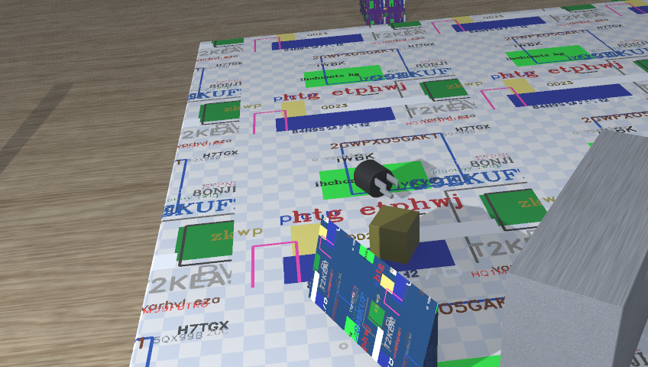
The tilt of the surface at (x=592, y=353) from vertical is 0 degrees.
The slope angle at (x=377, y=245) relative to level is 90 degrees.
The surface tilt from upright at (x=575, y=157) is 90 degrees.
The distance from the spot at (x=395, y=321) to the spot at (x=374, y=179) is 200 millimetres.
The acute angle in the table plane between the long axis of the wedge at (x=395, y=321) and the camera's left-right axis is 57 degrees.
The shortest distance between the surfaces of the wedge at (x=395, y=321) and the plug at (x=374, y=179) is 118 millimetres.
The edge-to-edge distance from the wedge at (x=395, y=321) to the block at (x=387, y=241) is 47 millimetres.
